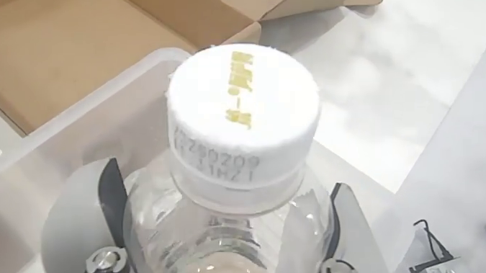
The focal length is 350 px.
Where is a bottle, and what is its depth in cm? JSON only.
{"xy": [227, 225], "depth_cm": 9.4}
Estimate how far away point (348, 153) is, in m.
0.331
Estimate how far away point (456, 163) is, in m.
1.281
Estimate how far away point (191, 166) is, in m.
0.081
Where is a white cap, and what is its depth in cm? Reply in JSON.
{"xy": [243, 106], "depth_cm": 7.7}
